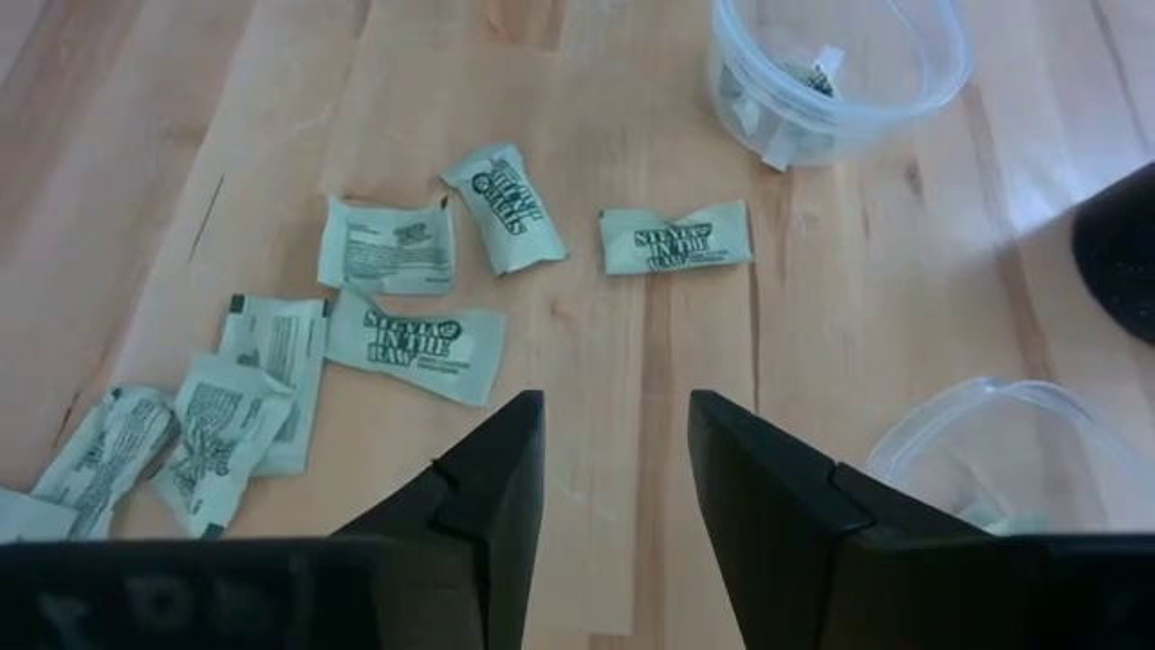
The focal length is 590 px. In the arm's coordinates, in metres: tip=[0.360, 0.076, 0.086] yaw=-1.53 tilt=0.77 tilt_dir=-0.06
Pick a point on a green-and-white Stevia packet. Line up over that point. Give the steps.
Green-and-white Stevia packet: pixel (387, 246)
Going straight down, the gripper lands at: (578, 490)
Gap right in the image ≈ -0.072 m
Gap up in the image ≈ 0.085 m
Image right, in the arm's axes = (cos(yaw), sin(yaw)) = (cos(-1.53), sin(-1.53)) = (0.041, -0.999)
Image up, in the arm's axes = (-sin(yaw), cos(yaw)) = (0.999, 0.041)
Move = gap right × image right + gap up × image up = -0.072 × (0.041, -0.999) + 0.085 × (0.999, 0.041) = (0.082, 0.075) m
Goal = tip + move = (0.360, 0.076) + (0.082, 0.075) = (0.442, 0.151) m
Distance to move = √(0.082² + 0.075²) = 0.111 m
Lined up before the move (within 0.02 m)? 0.111 ≥ 0.02, so no
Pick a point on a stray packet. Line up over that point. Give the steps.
Stray packet: pixel (488, 177)
Going straight down, the gripper lands at: (578, 490)
Gap right in the image ≈ -0.036 m
Gap up in the image ≈ 0.116 m
Image right, in the arm's axes = (cos(yaw), sin(yaw)) = (cos(-1.53), sin(-1.53)) = (0.041, -0.999)
Image up, in the arm's axes = (-sin(yaw), cos(yaw)) = (0.999, 0.041)
Move = gap right × image right + gap up × image up = -0.036 × (0.041, -0.999) + 0.116 × (0.999, 0.041) = (0.114, 0.041) m
Goal = tip + move = (0.360, 0.076) + (0.114, 0.041) = (0.474, 0.117) m
Distance to move = √(0.114² + 0.041²) = 0.121 m
Lined up before the move (within 0.02 m)? 0.121 ≥ 0.02, so no
